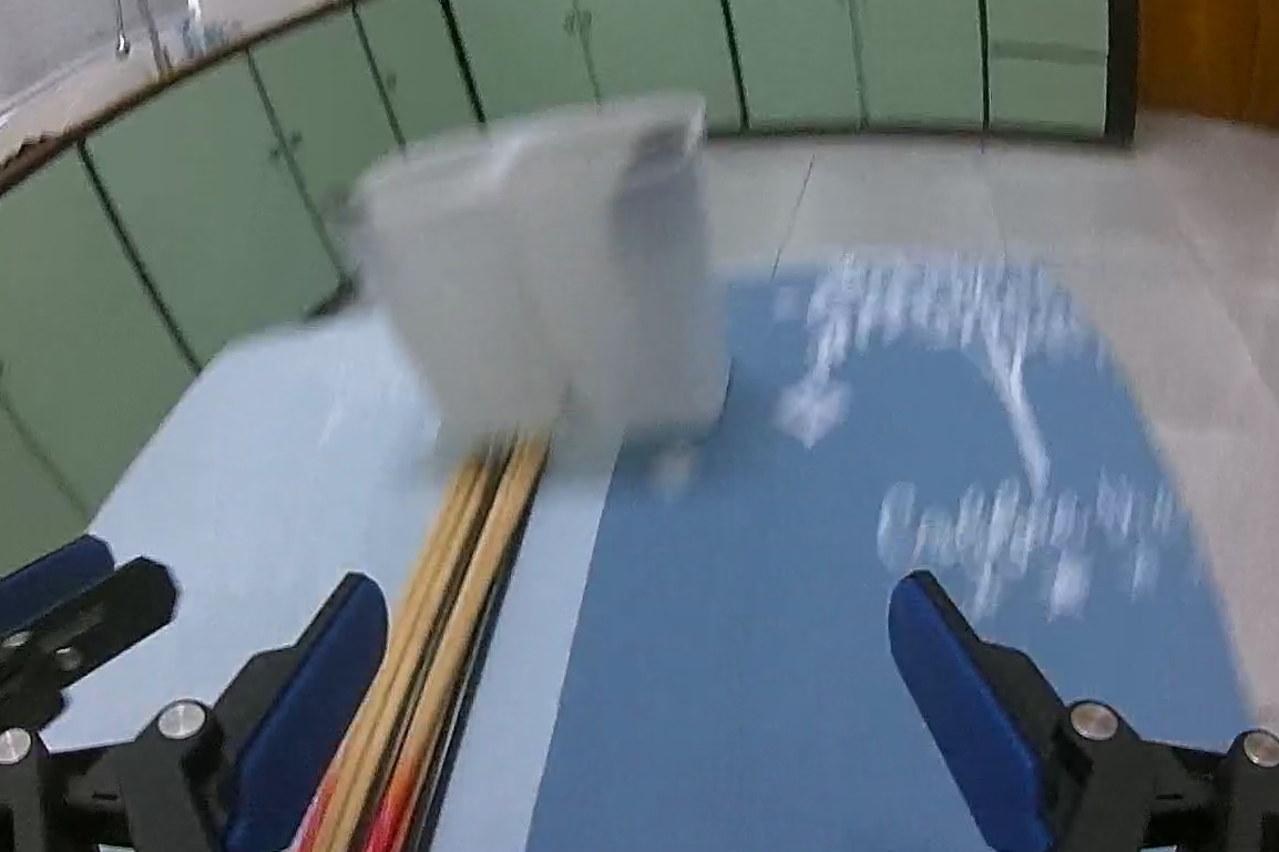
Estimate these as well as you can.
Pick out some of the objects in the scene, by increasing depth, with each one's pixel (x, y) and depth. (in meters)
- white plastic container: [610, 218]; 0.221 m
- white plastic container: [435, 242]; 0.240 m
- green cabinet: [200, 181]; 1.260 m
- green cabinet: [319, 84]; 1.531 m

